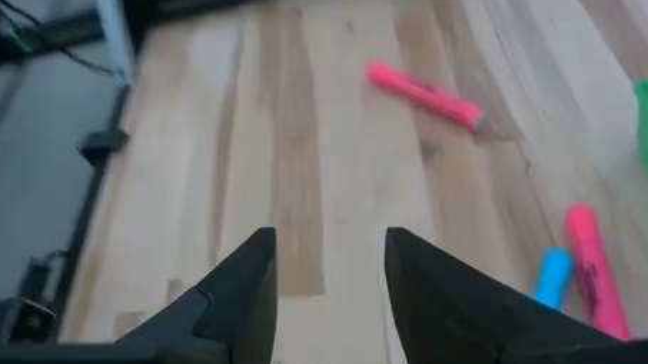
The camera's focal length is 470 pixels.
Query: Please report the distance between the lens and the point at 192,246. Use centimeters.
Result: 40.2 cm
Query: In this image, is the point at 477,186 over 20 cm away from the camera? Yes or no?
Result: Yes
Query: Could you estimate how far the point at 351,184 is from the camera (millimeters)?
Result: 401 mm
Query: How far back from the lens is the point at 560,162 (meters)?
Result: 0.370 m
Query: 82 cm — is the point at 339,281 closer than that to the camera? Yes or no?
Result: Yes
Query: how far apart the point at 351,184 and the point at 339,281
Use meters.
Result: 0.087 m
